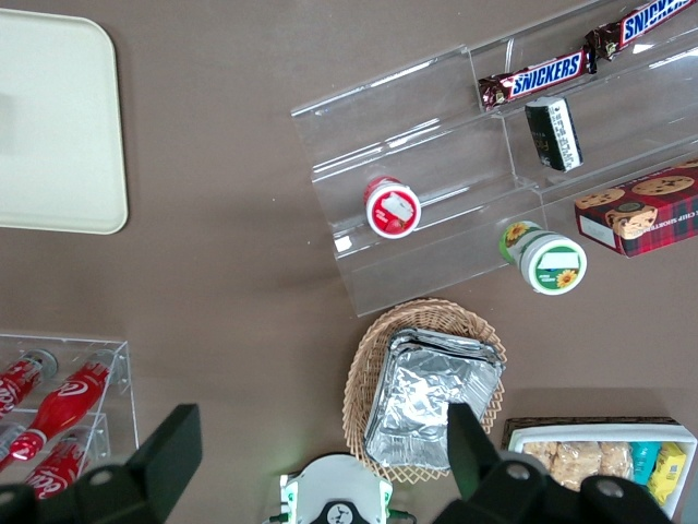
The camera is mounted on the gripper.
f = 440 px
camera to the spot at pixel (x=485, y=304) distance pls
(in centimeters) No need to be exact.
64
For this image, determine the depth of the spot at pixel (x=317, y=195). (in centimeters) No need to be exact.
58
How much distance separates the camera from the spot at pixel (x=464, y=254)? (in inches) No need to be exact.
20
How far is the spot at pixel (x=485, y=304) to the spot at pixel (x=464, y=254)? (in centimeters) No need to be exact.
16
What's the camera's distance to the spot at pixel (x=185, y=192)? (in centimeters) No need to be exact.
57
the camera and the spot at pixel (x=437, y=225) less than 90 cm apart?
Yep.
